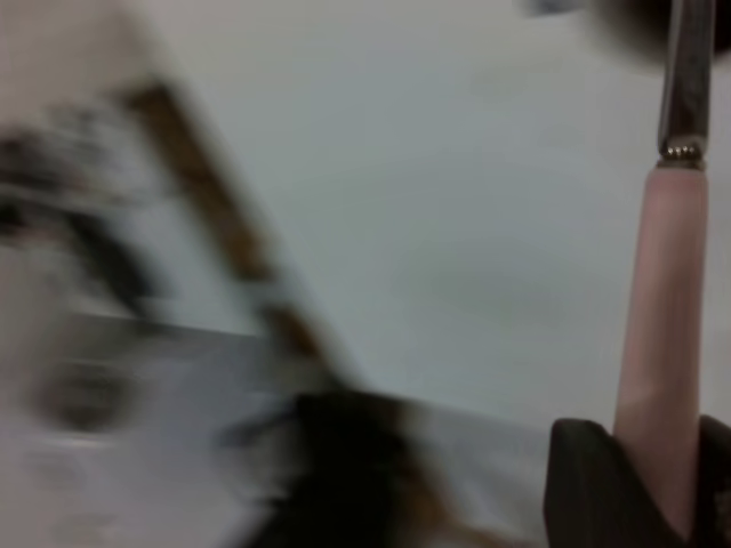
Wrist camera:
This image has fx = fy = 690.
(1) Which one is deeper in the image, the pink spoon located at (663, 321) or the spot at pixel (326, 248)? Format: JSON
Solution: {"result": "spot at pixel (326, 248)"}
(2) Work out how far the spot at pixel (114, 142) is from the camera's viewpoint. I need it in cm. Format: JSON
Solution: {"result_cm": 116.3}
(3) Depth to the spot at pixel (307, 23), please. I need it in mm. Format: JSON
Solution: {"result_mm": 519}
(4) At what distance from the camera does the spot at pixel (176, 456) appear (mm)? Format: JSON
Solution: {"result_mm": 1893}
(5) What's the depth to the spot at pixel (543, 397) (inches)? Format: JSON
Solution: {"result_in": 22.1}
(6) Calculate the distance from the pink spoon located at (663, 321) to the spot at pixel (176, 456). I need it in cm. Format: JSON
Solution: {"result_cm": 191.8}
